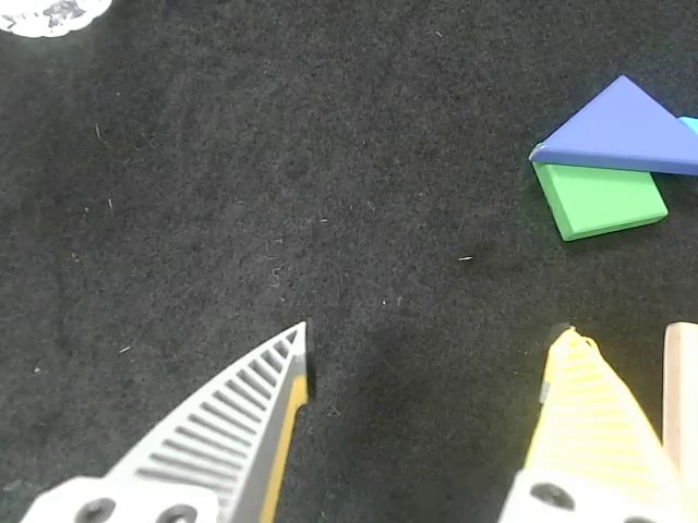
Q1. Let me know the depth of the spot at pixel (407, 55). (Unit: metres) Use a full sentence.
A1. Measured from the camera, the spot at pixel (407, 55) is 0.193m away.

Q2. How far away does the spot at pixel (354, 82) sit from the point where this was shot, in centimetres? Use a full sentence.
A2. Relative to the camera, the spot at pixel (354, 82) sits at a depth of 18.9cm.

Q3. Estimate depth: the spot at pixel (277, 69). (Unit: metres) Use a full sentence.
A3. Relative to the camera, the spot at pixel (277, 69) sits at a depth of 0.190m.

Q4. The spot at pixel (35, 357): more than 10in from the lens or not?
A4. No.

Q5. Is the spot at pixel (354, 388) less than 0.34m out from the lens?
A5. Yes.

